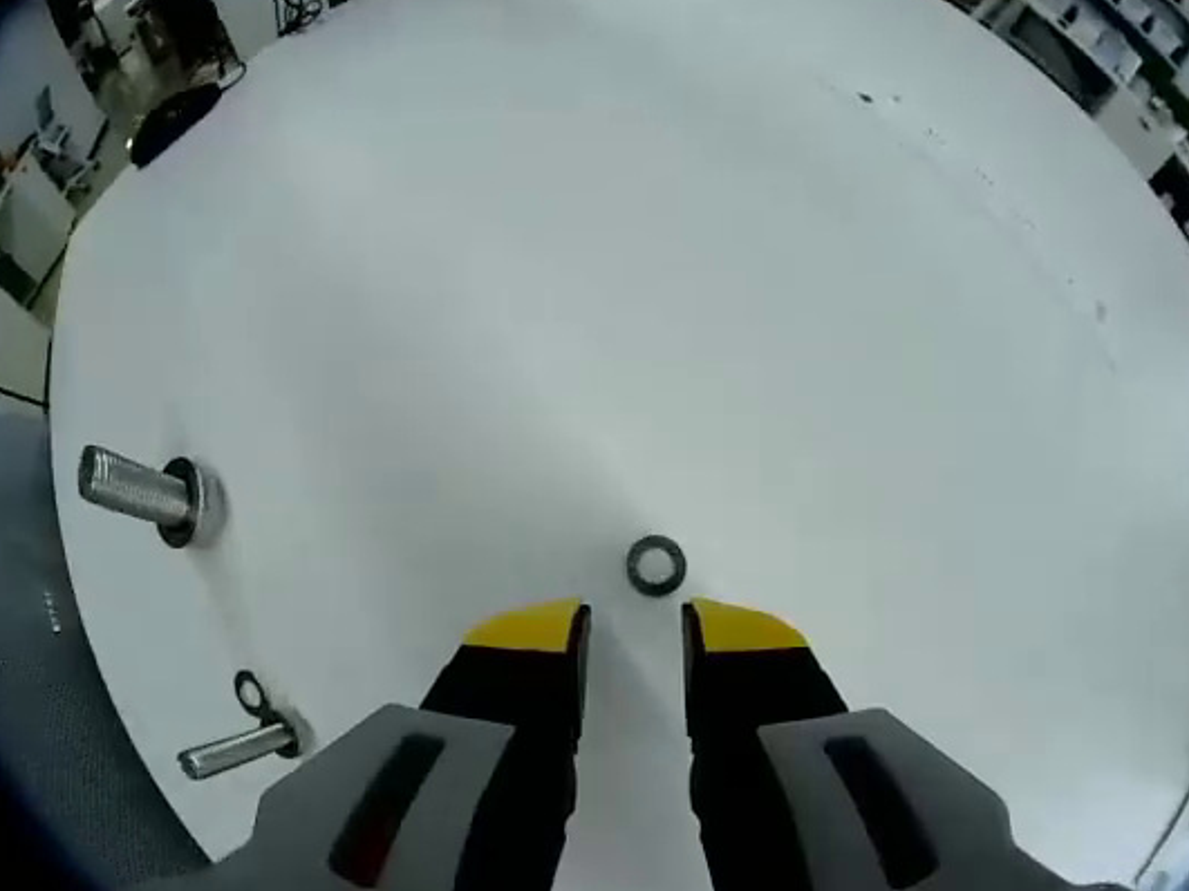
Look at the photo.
What's the camera depth reading for the white table @ <603, 195>? Tell me briefly.

From the viewpoint of this photo, the white table @ <603, 195> is 0.195m away.

If I drew a straight line from the small dark washer @ <654, 567> to the white table @ <603, 195>, how long would it be? Tell me briefly.

Straight-line distance, the small dark washer @ <654, 567> to the white table @ <603, 195>: 0.152m.

What's the distance from my viewpoint to the small dark washer @ <654, 567>? Tell me briefly.

The camera is separated from the small dark washer @ <654, 567> by 0.142m.

